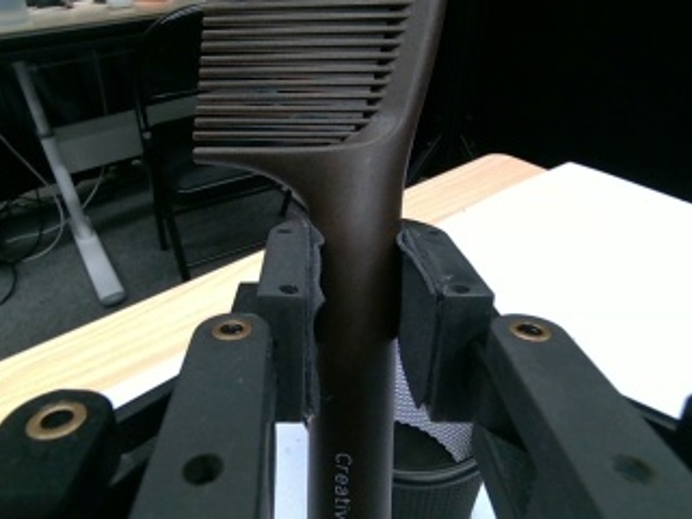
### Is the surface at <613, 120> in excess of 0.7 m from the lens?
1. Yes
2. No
1.

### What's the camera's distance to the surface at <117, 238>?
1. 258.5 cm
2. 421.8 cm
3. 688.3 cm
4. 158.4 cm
4.

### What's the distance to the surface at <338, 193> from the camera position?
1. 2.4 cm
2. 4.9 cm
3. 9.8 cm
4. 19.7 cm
3.

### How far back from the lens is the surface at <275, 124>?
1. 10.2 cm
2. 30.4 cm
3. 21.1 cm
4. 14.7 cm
1.

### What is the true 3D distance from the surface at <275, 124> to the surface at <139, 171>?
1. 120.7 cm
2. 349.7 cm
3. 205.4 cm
3.

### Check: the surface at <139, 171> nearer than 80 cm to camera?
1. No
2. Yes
1.

